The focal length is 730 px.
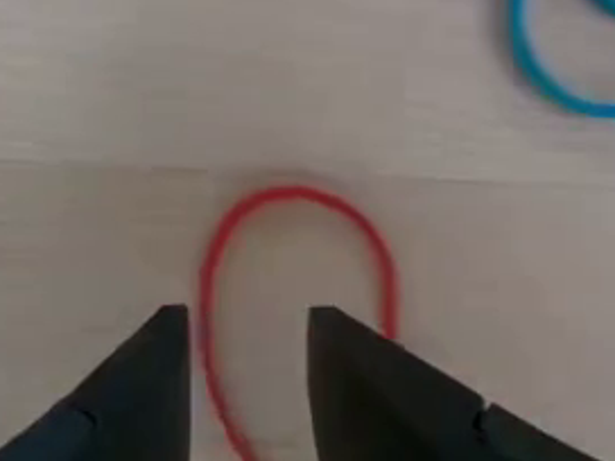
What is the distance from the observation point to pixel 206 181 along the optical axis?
0.394ft

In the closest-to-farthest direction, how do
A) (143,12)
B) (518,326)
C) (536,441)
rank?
(536,441)
(143,12)
(518,326)

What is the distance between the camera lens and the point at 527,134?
12.8 cm

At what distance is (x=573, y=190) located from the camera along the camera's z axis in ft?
0.429

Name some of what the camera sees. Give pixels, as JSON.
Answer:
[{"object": "red rubber band", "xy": [299, 340]}]

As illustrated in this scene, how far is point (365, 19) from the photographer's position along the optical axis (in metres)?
0.119

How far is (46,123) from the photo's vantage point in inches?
4.47

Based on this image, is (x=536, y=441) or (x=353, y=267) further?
(x=353, y=267)

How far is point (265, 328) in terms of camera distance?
12.7cm

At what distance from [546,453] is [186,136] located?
0.236ft

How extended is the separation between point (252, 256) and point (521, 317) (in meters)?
0.047

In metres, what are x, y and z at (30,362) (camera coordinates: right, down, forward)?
(-0.048, 0.023, 0.121)

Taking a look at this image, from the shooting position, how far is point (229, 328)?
4.95 inches

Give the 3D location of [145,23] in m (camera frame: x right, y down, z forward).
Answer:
(-0.026, -0.033, 0.113)

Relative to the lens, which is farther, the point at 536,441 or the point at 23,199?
the point at 23,199

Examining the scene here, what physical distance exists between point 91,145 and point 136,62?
0.015 m

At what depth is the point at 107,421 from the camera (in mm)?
67
